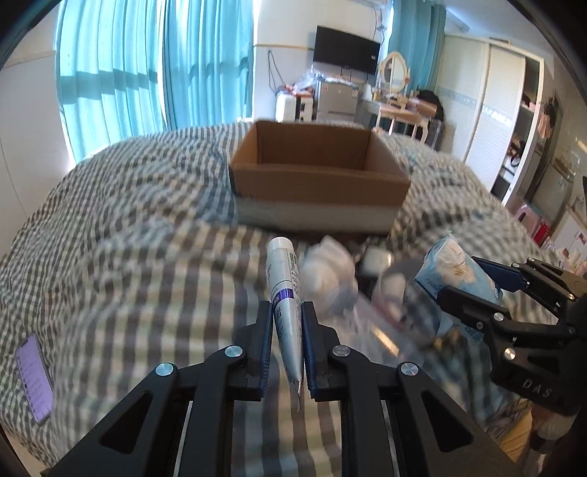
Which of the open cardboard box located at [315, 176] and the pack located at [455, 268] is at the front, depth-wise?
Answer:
the pack
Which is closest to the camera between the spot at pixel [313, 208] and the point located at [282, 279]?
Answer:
the point located at [282, 279]
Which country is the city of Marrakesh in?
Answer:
Marrakesh is in Morocco.
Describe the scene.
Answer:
A bed with a grey-and-white patterned cover has a brown box and a pile of mostly white items on it. Black gripper fingers are in the foreground at a slim white item, and another black gripper on the right is at a pale blue and white item. Behind the bed are blue curtains, a dark screen and a round mirror.
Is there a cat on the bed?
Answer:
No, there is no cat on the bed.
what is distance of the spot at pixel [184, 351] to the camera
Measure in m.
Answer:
0.124 metres
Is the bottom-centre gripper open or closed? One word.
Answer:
Closed
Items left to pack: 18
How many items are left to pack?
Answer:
18 items
